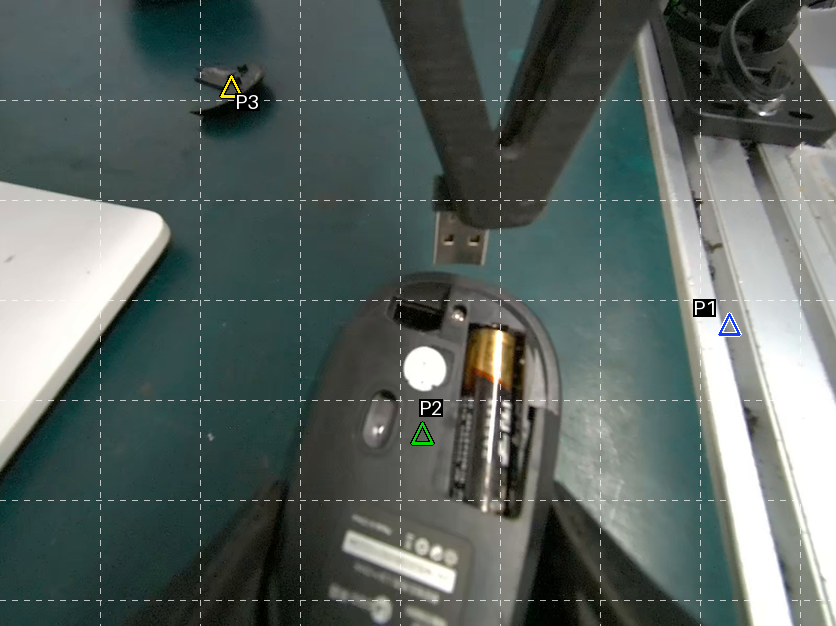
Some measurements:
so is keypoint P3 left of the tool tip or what yes
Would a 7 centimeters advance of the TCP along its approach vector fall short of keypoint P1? no
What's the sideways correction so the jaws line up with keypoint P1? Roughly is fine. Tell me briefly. It comes to 12 centimeters to the right.
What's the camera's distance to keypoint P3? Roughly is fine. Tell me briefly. The depth is 21 centimeters.
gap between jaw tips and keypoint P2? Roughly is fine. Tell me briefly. Around 3 centimeters, I'd say.
